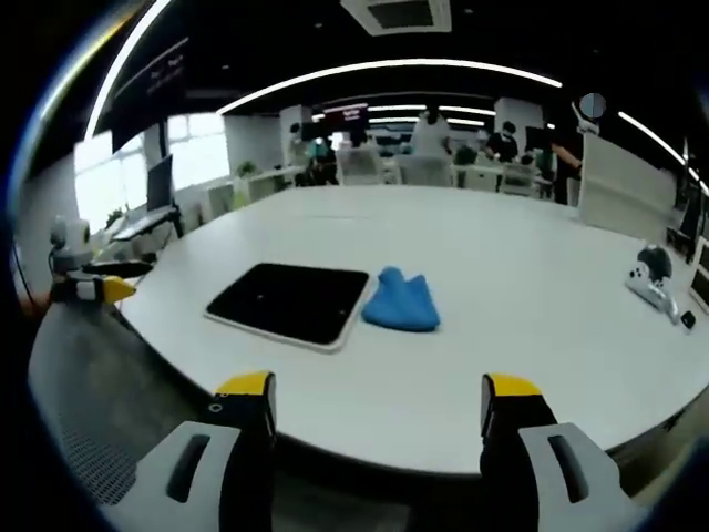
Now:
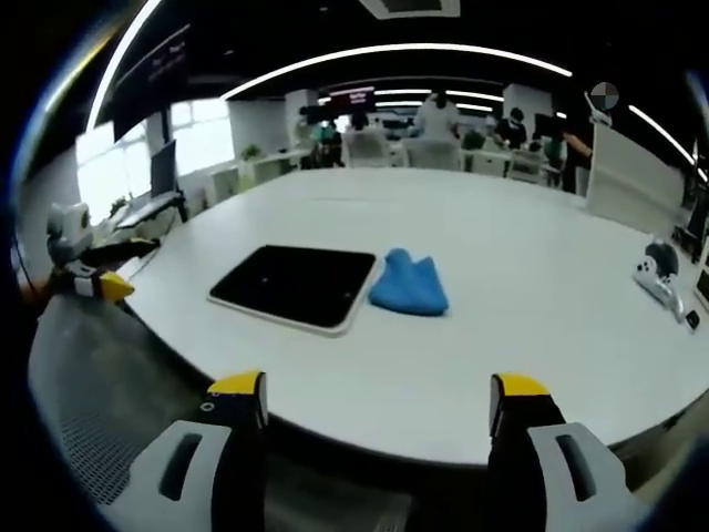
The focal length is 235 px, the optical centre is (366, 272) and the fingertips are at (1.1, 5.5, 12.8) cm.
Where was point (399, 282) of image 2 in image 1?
[392, 299]
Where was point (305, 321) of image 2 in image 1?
[300, 338]
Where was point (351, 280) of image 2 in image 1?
[345, 298]
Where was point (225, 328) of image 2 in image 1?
[222, 344]
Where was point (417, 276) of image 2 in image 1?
[410, 294]
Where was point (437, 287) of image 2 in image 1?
[429, 304]
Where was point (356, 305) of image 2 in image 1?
[350, 322]
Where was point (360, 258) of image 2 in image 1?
[354, 276]
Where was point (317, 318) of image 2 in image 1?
[312, 335]
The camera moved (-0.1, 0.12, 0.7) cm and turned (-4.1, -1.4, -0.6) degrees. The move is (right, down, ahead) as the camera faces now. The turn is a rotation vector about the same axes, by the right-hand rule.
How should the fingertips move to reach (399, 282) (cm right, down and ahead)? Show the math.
In image 1: (392, 299)
Lens distortion: small
With the camera's turn undone = (392, 299) rotated by (4.1, 1.4, 0.6) degrees = (397, 282)
Disparity in x = 397 − 399 = -2 px, too small to triangulate
Estimated depth ≈ 27.8 cm
Right of the camera = (x − centre x) × depth ÷ focal length = (399 − 366) × 27.8 ÷ 235 = 3.9 cm
Down from the camera = (y − centre y) × depth ÷ focal length = (282 − 272) × 27.8 ÷ 235 = 1.2 cm
From the fingertips = (right, down, depth) − fingertips = (3.9, 1.2, 27.8) − (1.1, 5.5, 12.8) = (2.8, -4.3, 15.0) cm
Between the fingers? no
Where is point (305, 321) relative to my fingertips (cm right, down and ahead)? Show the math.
In image 1: (300, 338)
Lens distortion: small
With the camera's turn undone = (300, 338) rotated by (4.1, 1.4, 0.6) degrees = (307, 319)
Disparity in x = 307 − 305 = 2 px, too small to triangulate
Estimated depth ≈ 24.5 cm
Right of the camera ≈ -6.6 cm
Down from the camera ≈ 5.4 cm
From the fingertips = (right, down, depth) − fingertips = (-6.6, 5.4, 24.5) − (1.1, 5.5, 12.8) = (-7.7, -0.1, 11.7) cm
Between the fingers? no
